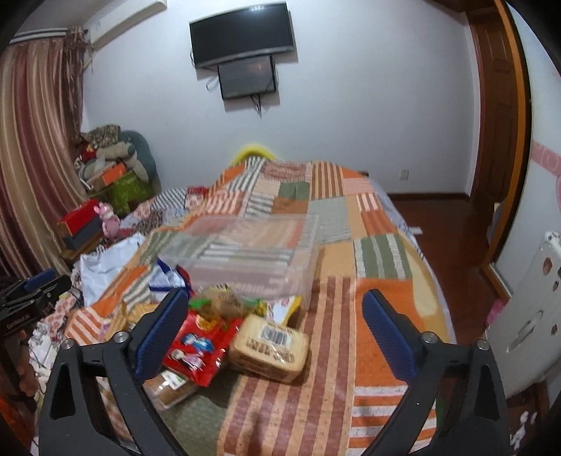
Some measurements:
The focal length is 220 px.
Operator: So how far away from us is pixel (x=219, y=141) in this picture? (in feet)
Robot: About 5.2 feet
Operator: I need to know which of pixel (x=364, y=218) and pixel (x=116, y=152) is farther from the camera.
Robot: Pixel (x=116, y=152)
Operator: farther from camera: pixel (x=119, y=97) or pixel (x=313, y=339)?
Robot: Pixel (x=119, y=97)
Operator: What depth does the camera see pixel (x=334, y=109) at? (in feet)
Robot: About 4.6 feet
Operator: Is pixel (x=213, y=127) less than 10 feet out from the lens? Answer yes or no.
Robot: Yes
